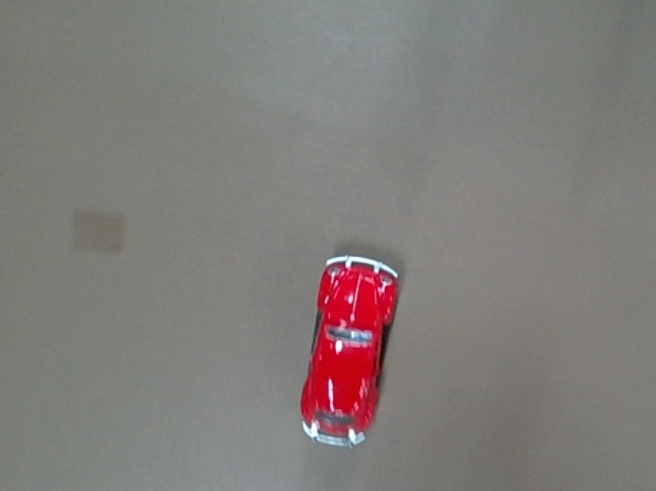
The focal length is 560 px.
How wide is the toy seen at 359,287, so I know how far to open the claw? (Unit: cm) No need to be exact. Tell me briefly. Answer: The toy seen at 359,287 has a width of 4 centimeters.
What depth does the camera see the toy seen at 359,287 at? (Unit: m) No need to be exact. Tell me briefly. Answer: From the viewpoint of this photo, the toy seen at 359,287 is 0.32 meters away.
